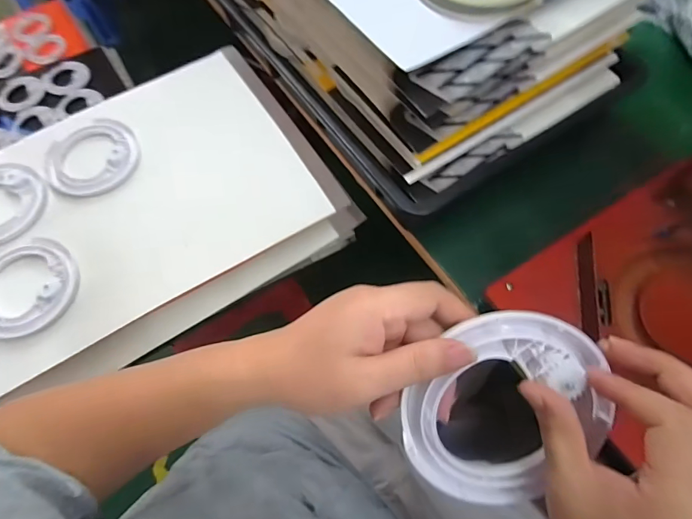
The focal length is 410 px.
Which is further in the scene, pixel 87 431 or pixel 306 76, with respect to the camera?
pixel 306 76

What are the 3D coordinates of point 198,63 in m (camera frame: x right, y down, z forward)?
(-0.253, -0.334, 0.700)

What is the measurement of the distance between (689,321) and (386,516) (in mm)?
352

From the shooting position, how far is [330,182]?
1.969 feet

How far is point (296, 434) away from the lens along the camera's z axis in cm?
50.0

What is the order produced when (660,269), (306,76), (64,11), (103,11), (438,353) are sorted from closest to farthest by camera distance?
(438,353) → (660,269) → (306,76) → (64,11) → (103,11)

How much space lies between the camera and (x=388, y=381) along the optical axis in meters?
0.241

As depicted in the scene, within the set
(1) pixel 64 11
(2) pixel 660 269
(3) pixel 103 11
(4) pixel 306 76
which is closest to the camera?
(2) pixel 660 269

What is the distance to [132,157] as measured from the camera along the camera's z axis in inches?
23.58

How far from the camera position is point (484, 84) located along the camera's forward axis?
0.389 m

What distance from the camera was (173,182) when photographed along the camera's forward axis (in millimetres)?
724

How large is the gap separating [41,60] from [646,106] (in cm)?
169.6

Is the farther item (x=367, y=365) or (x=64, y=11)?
(x=64, y=11)

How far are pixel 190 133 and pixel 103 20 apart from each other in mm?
1483

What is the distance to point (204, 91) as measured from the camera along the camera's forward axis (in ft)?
2.368

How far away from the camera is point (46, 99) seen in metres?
1.219

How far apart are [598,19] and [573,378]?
377mm

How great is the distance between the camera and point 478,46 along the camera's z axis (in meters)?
0.398

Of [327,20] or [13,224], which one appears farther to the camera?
[13,224]

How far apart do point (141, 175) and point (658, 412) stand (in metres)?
0.739

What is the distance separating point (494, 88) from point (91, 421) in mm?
441

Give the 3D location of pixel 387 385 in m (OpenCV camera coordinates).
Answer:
(0.024, 0.073, 0.241)

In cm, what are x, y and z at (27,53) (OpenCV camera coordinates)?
(-106.9, -69.1, 135.5)
